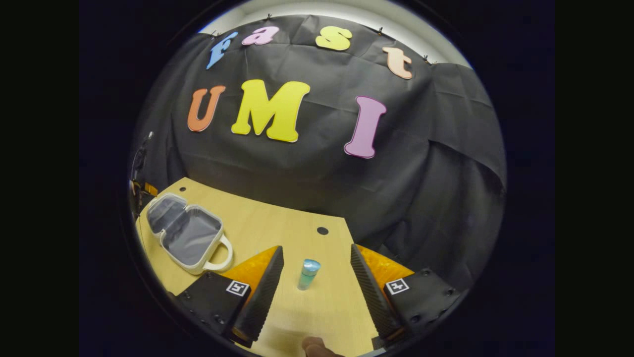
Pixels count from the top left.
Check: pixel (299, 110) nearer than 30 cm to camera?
No
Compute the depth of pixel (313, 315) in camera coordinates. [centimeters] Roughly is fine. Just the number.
31
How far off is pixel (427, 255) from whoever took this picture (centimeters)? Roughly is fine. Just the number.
74
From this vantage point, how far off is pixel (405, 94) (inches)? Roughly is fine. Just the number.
24
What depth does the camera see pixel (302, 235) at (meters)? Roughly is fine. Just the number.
0.66
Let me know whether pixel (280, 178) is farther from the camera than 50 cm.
Yes
